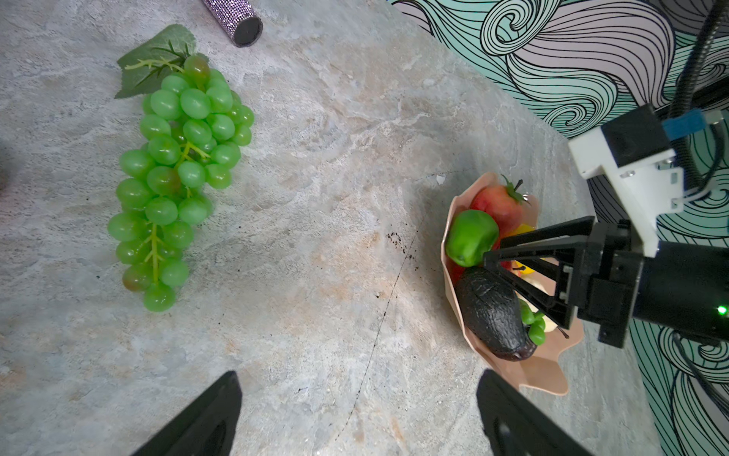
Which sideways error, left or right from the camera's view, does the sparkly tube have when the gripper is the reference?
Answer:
left
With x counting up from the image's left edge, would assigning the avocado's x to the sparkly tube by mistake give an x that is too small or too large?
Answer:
too large
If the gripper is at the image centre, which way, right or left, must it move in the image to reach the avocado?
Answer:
right
